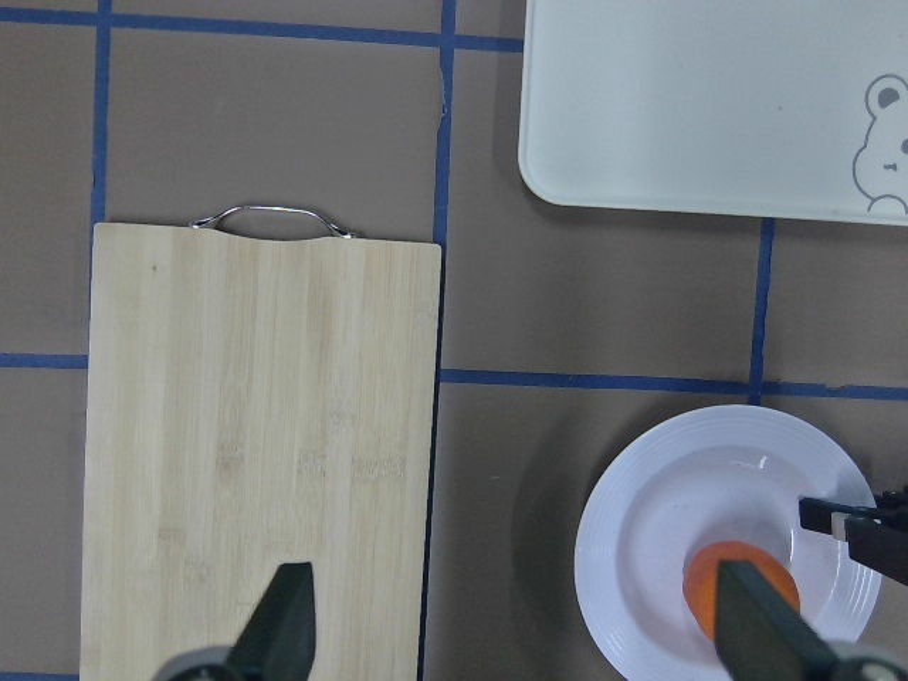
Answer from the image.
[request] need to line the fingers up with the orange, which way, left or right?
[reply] Right
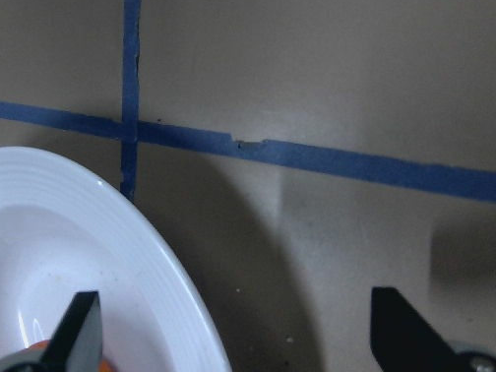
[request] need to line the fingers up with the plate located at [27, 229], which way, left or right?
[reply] Left
